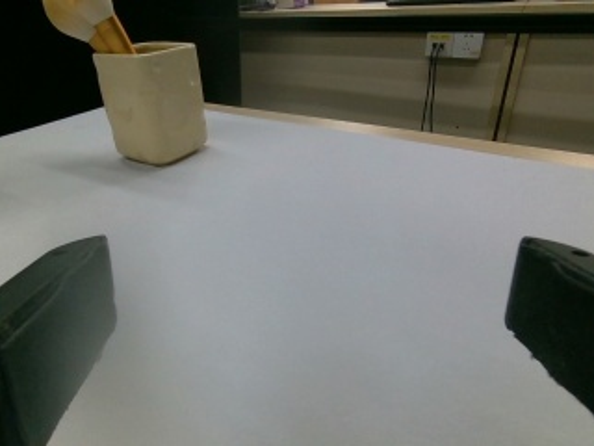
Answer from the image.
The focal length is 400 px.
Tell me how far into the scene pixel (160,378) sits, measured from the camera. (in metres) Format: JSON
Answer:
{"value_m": 0.182}
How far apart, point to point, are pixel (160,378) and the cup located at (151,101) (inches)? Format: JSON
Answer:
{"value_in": 10.7}
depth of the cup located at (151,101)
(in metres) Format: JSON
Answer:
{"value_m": 0.368}
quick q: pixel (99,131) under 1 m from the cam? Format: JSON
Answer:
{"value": true}
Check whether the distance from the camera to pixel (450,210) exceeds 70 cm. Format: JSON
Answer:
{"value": false}
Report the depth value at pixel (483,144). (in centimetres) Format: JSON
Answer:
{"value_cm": 48.7}
